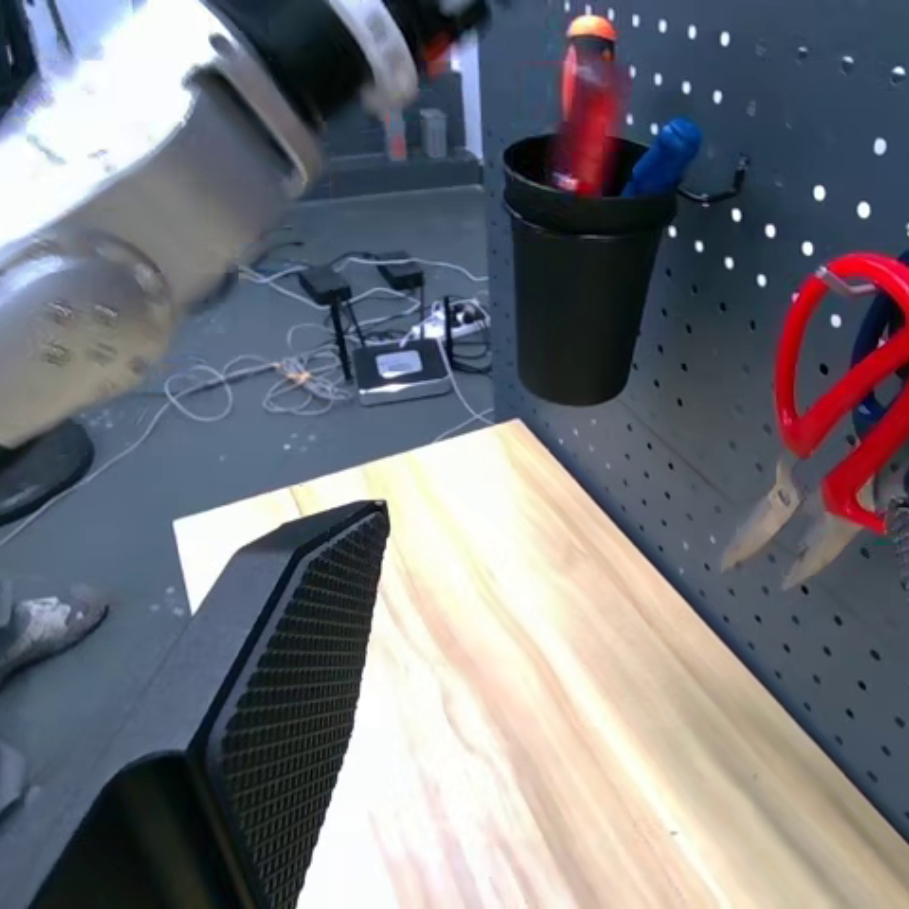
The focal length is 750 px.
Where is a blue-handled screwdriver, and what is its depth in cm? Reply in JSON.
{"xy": [665, 152], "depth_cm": 29.5}
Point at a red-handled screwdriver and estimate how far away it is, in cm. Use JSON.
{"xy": [584, 114], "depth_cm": 30.0}
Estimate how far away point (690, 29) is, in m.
0.332
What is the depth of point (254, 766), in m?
0.064
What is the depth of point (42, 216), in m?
0.174
